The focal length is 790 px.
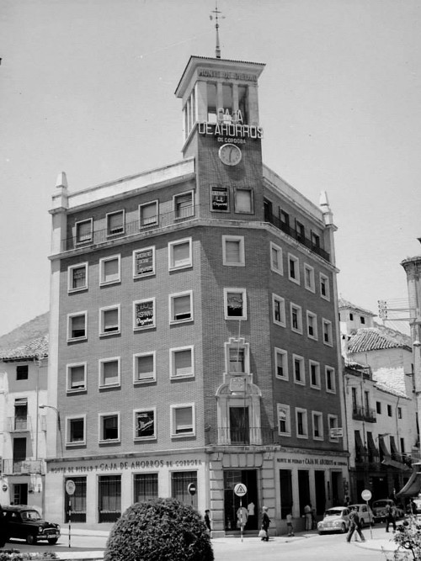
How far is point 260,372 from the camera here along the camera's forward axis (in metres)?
51.2

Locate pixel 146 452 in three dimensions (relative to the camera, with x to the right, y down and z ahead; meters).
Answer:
(-4.13, 11.01, 50.62)

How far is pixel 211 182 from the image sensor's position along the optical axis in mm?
52812

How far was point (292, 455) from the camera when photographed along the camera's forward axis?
52406 millimetres

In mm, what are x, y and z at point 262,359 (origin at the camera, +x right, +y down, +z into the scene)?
(3373, 5156, 51438)

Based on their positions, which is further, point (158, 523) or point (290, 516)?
point (290, 516)

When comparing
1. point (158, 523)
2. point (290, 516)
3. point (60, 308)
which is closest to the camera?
point (158, 523)

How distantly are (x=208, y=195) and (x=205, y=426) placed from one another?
15.2 m

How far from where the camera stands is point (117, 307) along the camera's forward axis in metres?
54.3

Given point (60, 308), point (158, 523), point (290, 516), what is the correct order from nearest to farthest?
1. point (158, 523)
2. point (290, 516)
3. point (60, 308)

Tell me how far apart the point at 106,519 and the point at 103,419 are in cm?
652

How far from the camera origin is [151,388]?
51812 mm

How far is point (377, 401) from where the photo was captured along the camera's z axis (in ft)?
240

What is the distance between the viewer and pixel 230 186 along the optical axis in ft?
174

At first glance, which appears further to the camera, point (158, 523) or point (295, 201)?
point (295, 201)

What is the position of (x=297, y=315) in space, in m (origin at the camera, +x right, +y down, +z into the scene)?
(6.30, 2.56, 57.09)

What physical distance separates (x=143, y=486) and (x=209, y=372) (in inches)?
338

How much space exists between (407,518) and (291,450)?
113ft

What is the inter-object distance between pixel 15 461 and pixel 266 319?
77.5ft

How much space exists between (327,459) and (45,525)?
23560 millimetres

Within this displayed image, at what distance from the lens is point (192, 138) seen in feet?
179

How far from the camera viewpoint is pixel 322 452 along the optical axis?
187 ft

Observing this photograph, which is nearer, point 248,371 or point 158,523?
point 158,523
